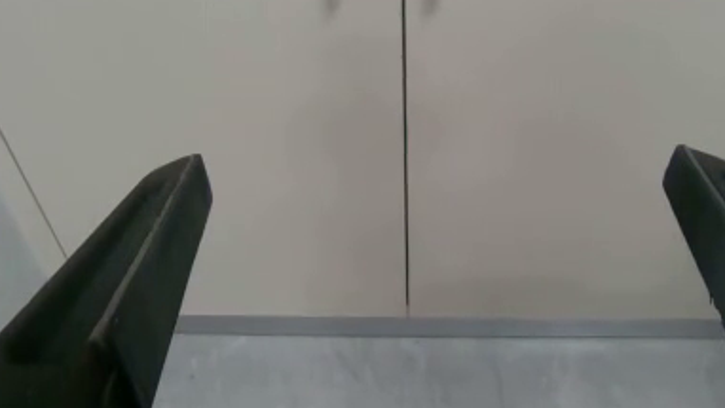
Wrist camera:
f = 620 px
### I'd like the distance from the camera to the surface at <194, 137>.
It's roughly 60.5 cm from the lens.

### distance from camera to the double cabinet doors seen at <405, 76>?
It's 55.4 cm away.

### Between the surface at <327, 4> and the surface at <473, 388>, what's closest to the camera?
The surface at <327, 4>, I think.

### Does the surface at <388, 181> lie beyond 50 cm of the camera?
yes

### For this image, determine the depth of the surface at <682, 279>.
Around 70.1 cm.

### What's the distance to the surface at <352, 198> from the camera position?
Maybe 64.7 cm.

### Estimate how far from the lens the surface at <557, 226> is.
The depth is 65.8 cm.

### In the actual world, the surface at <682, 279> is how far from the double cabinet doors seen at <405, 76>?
Somewhere around 42.2 cm.

